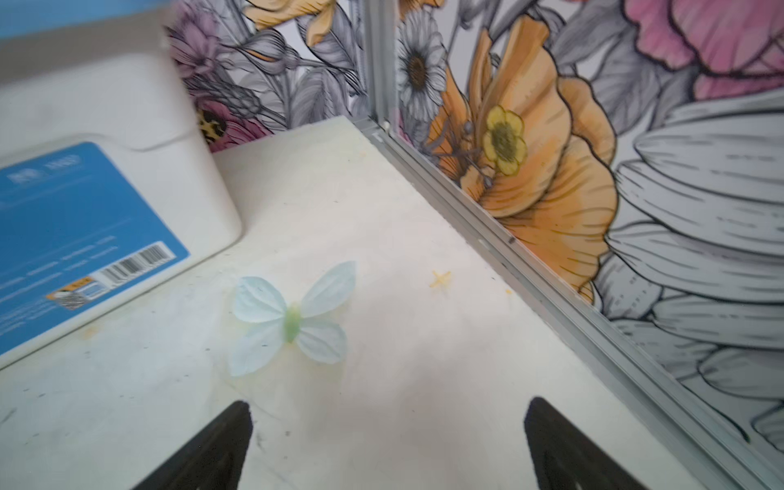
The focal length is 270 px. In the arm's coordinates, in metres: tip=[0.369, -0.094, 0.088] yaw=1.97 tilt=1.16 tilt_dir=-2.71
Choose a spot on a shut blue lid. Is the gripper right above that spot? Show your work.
Shut blue lid: at (74, 16)
Spot straight below the gripper: (395, 448)
Offset right in the picture: about -0.127 m
Offset up in the picture: about 0.123 m
Picture right, in the arm's axes = (cos(yaw), sin(yaw)) = (cos(1.97), sin(1.97)) = (-0.389, 0.921)
Picture up, in the arm's axes = (-sin(yaw), cos(yaw)) = (-0.921, -0.389)
Move = offset right * picture right + offset up * picture up = -0.127 * (-0.389, 0.921) + 0.123 * (-0.921, -0.389) = (-0.064, -0.165) m
Goal = tip + move = (0.369, -0.094) + (-0.064, -0.165) = (0.305, -0.259) m
Length of the move = sqrt((-0.064)^2 + (-0.165)^2) = 0.177 m
Lined up (within 0.02 m)? 0.177 >= 0.02, so no
